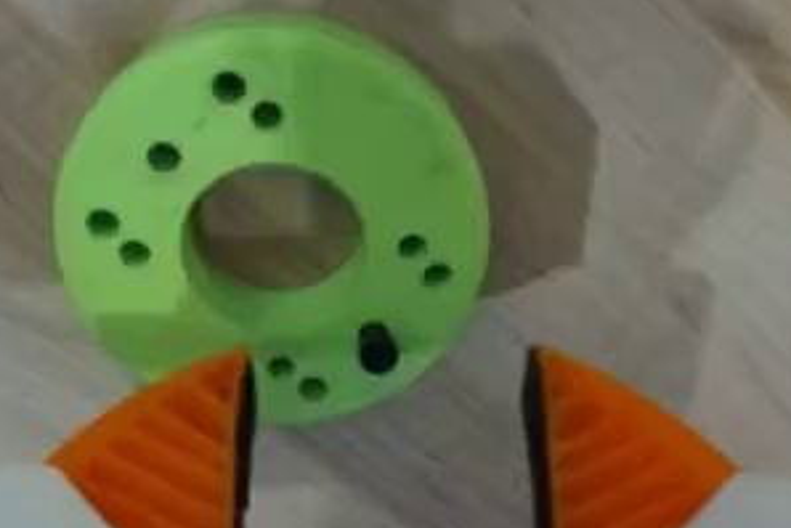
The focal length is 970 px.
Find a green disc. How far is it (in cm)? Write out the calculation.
Location: (264, 91)
Edge pixels: (73, 144), (479, 285)
Apparent size = √((479 - 73)² + (285 - 144)²) = 430 px
Physical size ≈ 8.5 cm
Distance = focal length × physical size / apparent size = 970 × 8.5 / 430 = 19.2 cm
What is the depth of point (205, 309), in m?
0.20
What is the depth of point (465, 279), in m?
0.20
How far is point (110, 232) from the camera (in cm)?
19.6
